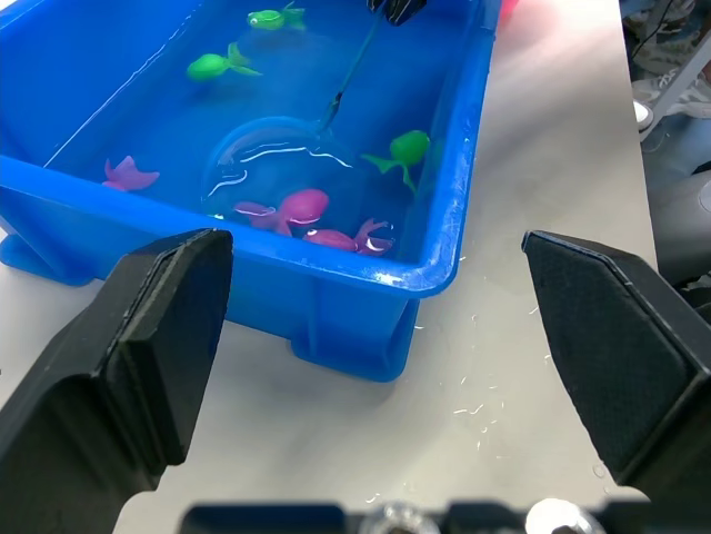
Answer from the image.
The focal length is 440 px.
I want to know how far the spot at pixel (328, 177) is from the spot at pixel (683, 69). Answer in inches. 40.6in
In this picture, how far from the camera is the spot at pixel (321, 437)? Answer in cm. 17.6cm
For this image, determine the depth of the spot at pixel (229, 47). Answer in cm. 28.4cm
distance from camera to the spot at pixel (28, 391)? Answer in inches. 2.0in
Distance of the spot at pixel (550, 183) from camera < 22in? Yes
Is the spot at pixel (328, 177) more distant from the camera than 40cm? No
